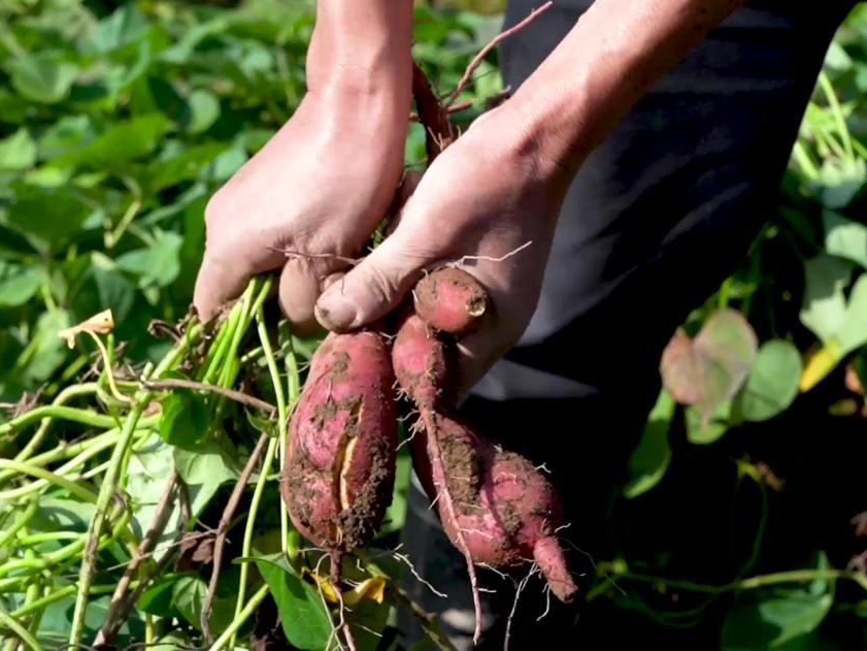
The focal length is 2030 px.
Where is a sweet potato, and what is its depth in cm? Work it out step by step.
Position in the image: (473, 464)
Edges: (403, 318), (560, 597)
Apparent size = sqrt((560 - 403)**2 + (597 - 318)**2) = 320 px
Actual size ~ 15.8 cm
Distance from the camera = focal length * actual size / apparent size = 2030 * 15.8 / 320 = 100.2 cm
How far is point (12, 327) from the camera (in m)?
1.45
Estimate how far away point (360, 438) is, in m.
1.00
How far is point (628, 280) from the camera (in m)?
1.19
